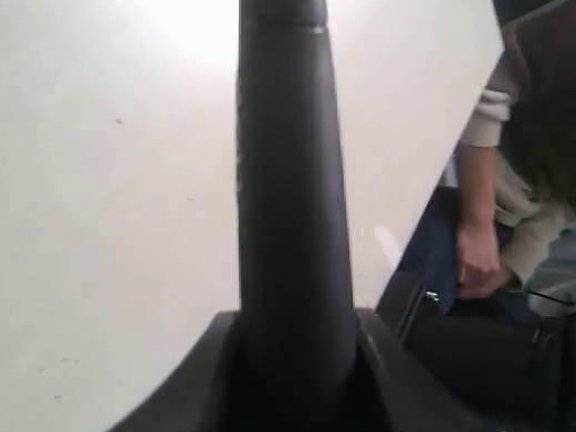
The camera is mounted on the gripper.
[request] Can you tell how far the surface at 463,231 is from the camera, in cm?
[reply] 94.7 centimetres
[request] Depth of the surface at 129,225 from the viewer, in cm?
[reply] 25.0 centimetres
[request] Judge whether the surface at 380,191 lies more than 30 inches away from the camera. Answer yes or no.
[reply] No
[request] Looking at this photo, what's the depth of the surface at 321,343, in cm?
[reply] 9.1 centimetres
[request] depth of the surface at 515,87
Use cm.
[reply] 89.0 centimetres
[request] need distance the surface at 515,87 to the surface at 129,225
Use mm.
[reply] 808 millimetres
